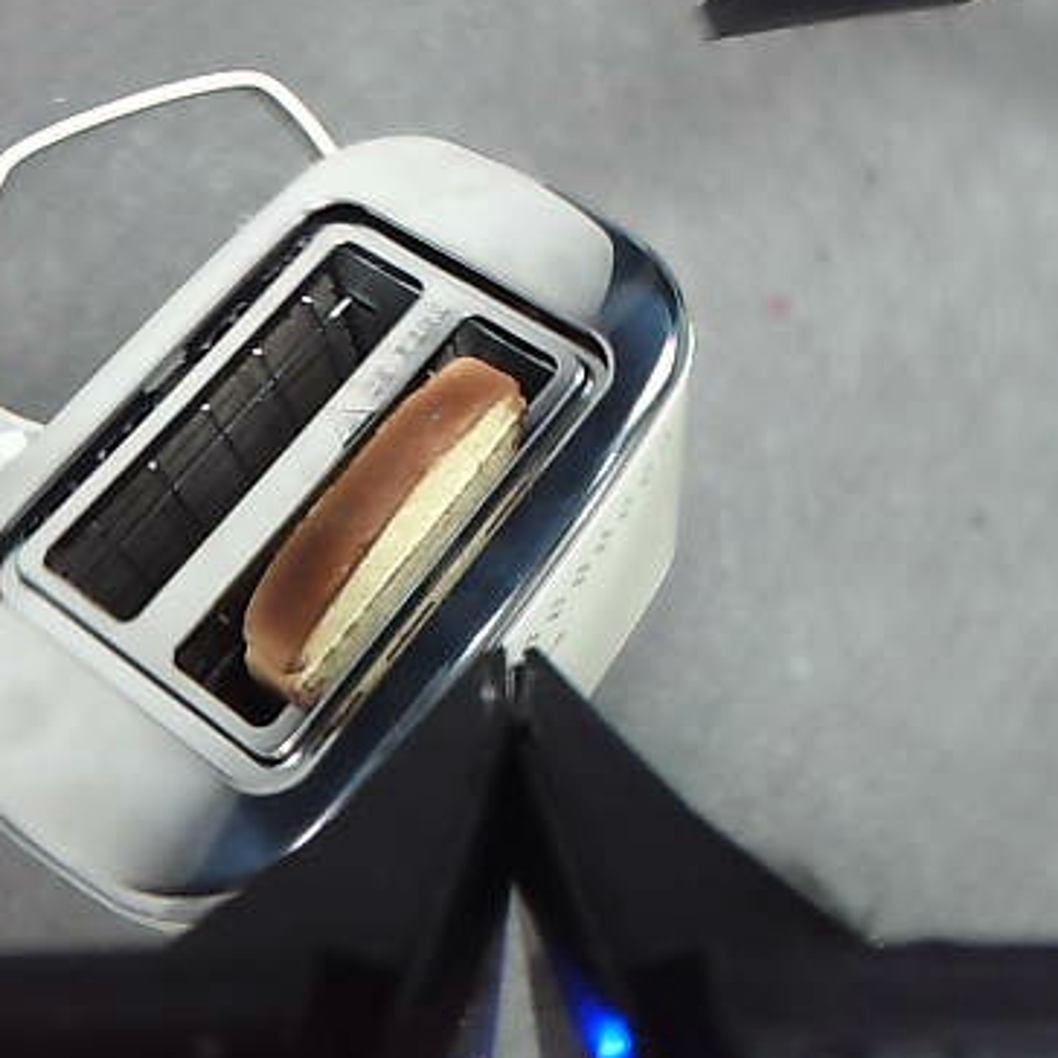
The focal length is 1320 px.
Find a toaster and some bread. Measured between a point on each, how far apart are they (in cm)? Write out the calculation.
Toaster: pixel (71, 678), depth ≈ 36.6 cm
Bread: pixel (440, 451), depth ≈ 36.7 cm
Offset across the image ≈ 12.0 cm
Depth offset = 36.7 - 36.6 = 0.1 cm
Distance = sqrt(offset across the image^2 + depth offset^2) = sqrt(12.0^2 + 0.1^2) = 12.0 cm
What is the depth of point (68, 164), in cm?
70.0
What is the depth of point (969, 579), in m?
0.552
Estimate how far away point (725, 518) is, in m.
0.575
